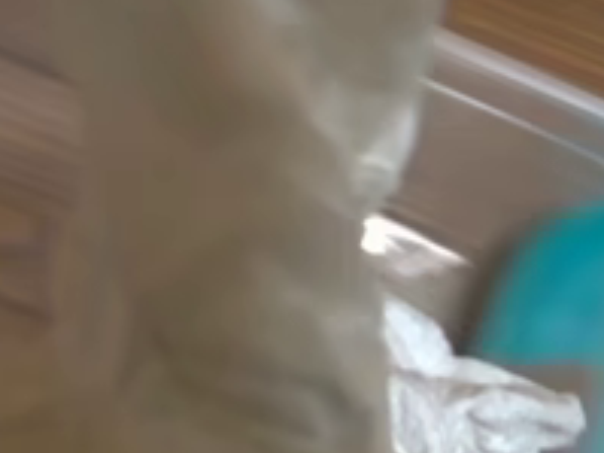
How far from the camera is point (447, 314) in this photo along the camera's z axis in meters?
0.298

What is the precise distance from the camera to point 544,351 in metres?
0.256

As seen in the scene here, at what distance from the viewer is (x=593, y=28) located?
33.0cm

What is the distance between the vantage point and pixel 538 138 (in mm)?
215

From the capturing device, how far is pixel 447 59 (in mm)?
212

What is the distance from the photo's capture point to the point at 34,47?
27.4 cm

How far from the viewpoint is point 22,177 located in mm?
282
